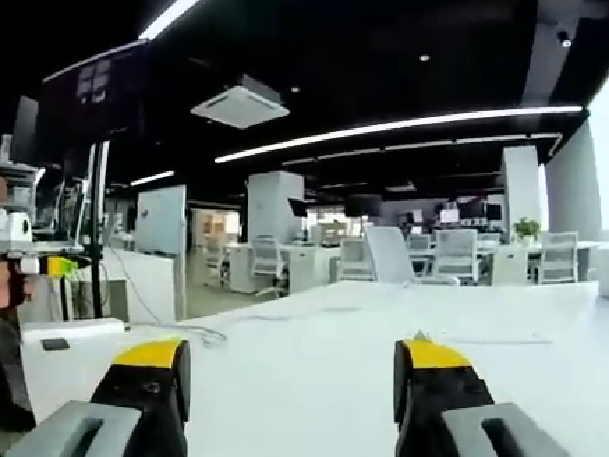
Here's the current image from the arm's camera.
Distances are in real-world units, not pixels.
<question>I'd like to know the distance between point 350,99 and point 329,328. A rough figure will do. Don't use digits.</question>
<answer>Twelve feet</answer>
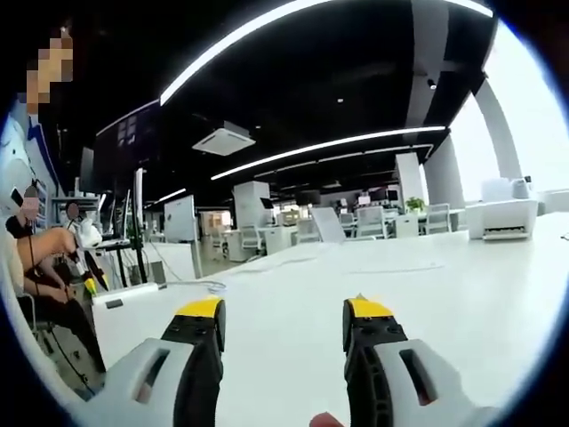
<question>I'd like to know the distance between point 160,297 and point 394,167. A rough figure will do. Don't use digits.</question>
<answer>Nineteen feet</answer>
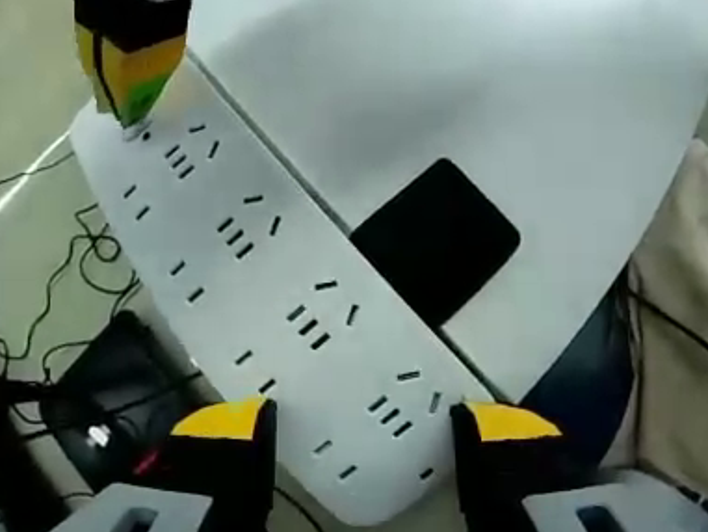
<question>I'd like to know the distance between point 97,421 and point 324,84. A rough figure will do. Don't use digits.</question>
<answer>Three feet</answer>
